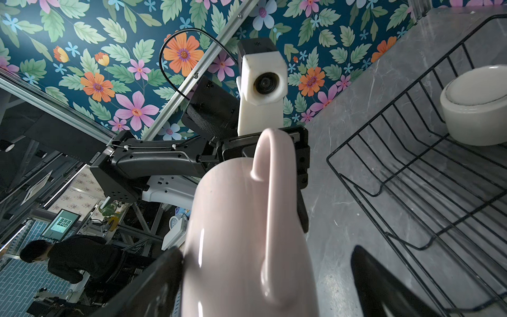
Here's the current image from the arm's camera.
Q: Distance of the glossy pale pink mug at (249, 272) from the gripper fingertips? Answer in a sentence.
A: Measured at the fingertips, my distance to the glossy pale pink mug at (249, 272) is 1.9 cm.
